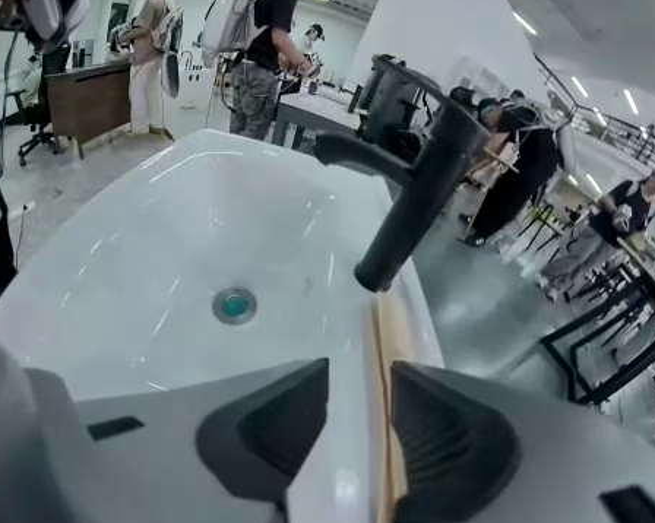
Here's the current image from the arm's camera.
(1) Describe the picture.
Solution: A gripper with two dark, ridged fingers is in front of a white sink with a black faucet, in a busy indoor workspace with people and desks behind.
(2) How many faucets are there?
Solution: There is one faucet.
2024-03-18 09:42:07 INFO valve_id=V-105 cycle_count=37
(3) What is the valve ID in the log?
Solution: The valve ID is V-105.
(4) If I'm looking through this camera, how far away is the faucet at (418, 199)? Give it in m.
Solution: 0.16
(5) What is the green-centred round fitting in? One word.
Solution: Sink
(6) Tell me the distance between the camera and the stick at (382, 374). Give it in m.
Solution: 0.16
